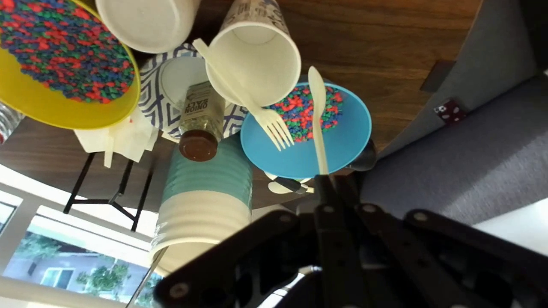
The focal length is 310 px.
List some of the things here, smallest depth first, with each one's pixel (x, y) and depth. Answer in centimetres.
1. white paper cup: [150, 26], 27.5 cm
2. white paper cup: [254, 41], 31.0 cm
3. white plastic fork: [272, 123], 34.7 cm
4. yellow bowl: [19, 91], 38.1 cm
5. spice bottle: [201, 125], 38.3 cm
6. teal and white canister: [204, 203], 40.2 cm
7. patterned paper plate: [166, 78], 42.4 cm
8. blue bowl: [343, 143], 47.6 cm
9. white napkin: [129, 138], 48.5 cm

